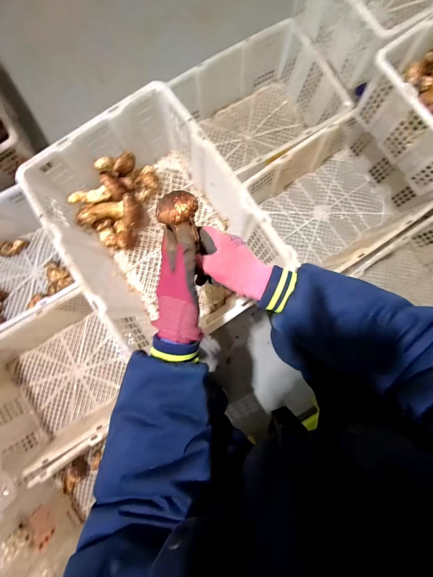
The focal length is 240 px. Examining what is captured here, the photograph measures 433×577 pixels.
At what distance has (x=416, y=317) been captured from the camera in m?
0.257

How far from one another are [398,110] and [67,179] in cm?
78.3

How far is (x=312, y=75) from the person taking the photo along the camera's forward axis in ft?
2.462

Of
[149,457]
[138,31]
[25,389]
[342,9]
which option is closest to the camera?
[149,457]

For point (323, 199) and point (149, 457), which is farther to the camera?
point (323, 199)

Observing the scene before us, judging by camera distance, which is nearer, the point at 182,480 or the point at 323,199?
the point at 182,480

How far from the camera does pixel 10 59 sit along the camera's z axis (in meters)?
0.853

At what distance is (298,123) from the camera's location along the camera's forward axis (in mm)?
845

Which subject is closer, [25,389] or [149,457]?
[149,457]

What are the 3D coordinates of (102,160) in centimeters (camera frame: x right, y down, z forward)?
(-24.4, -27.5, 52.2)

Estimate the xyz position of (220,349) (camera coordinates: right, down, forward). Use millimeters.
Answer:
(14, 199, 796)

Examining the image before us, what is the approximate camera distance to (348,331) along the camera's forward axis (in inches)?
10.73

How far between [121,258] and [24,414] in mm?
634

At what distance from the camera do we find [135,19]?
93.2cm

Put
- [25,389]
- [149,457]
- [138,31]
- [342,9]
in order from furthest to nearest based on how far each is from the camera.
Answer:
[138,31]
[25,389]
[342,9]
[149,457]

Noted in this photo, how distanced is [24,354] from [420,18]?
1.381 metres

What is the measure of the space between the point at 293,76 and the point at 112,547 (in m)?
1.167

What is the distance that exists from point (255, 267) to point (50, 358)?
81.3cm

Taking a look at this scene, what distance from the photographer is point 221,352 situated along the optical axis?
795mm

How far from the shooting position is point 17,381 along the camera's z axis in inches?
31.72

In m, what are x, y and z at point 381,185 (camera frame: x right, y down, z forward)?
(0.546, -0.339, 0.801)

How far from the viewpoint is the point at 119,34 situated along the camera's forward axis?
914mm

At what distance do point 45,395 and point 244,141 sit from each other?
1.082m
